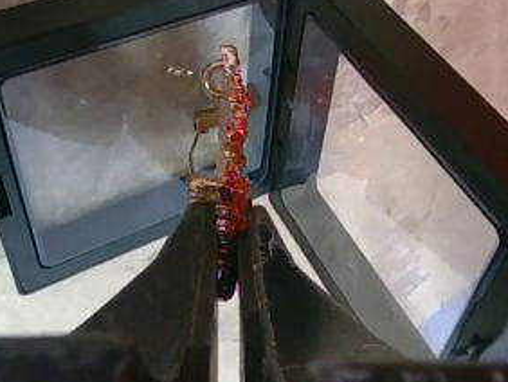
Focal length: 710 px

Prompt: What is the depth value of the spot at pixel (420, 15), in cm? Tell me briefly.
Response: 18.1 cm.

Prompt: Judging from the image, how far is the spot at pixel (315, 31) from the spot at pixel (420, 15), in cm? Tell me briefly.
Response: roughly 6.2 cm

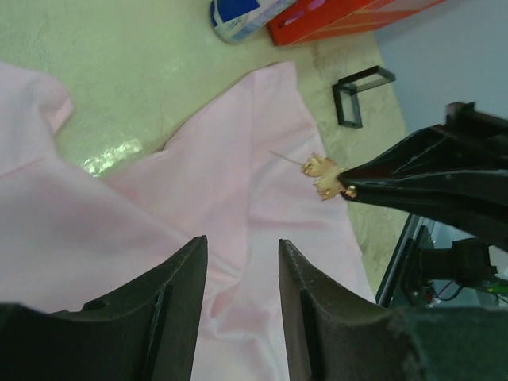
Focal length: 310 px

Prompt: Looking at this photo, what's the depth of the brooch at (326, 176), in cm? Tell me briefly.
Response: Maybe 23.5 cm.

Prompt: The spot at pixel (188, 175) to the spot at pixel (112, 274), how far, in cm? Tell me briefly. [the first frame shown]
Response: Estimated: 4.0 cm.

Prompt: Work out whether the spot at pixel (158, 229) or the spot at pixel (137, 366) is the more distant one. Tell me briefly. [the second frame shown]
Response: The spot at pixel (158, 229) is the farther one.

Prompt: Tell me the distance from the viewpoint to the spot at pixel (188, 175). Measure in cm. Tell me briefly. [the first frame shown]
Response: Around 17.3 cm.

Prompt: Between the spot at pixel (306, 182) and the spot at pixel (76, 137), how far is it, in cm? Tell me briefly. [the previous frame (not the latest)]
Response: Around 5.6 cm.

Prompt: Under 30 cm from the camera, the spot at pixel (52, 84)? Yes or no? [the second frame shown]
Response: Yes

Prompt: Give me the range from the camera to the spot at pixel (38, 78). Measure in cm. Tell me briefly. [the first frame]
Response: Approximately 12.6 cm.

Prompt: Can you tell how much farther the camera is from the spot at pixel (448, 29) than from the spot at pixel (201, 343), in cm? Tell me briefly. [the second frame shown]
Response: 37.7 cm, approximately.

